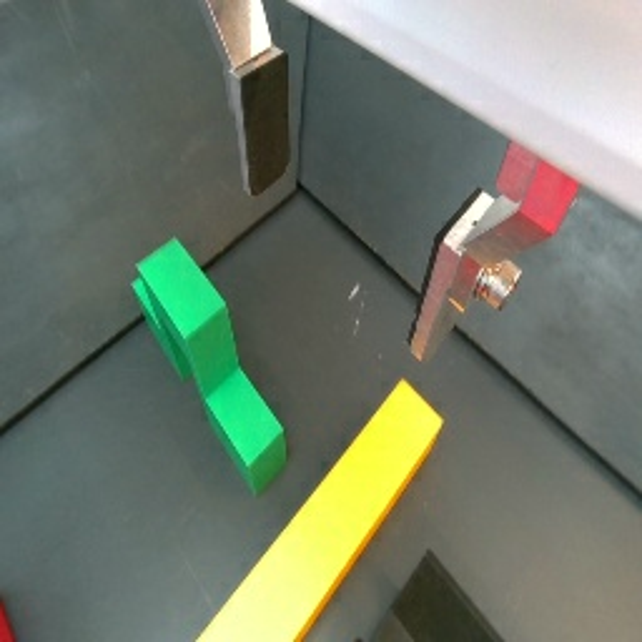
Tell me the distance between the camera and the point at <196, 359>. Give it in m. 0.248 meters
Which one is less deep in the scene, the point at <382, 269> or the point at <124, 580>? The point at <124, 580>
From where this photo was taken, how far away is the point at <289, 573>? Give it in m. 0.231 meters
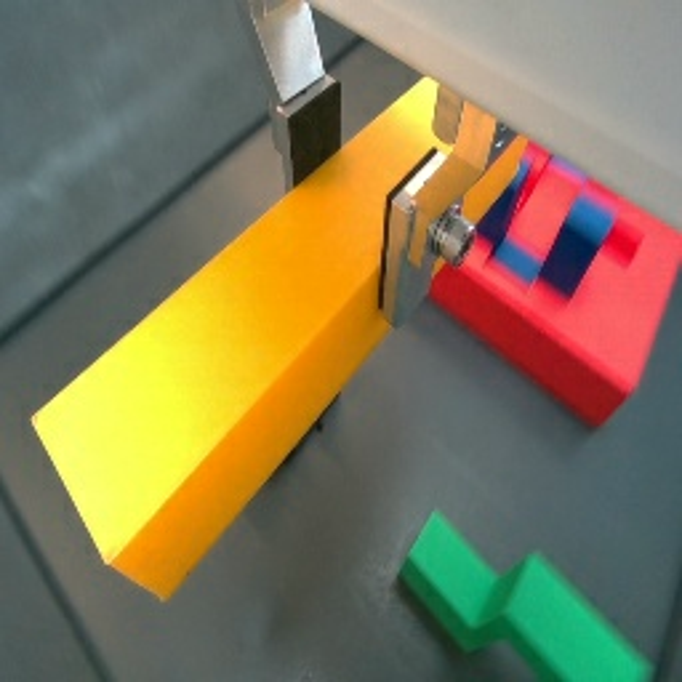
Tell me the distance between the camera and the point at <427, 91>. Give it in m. 0.175 meters
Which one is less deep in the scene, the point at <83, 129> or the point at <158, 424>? The point at <158, 424>
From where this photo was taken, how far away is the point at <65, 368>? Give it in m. 0.376 meters
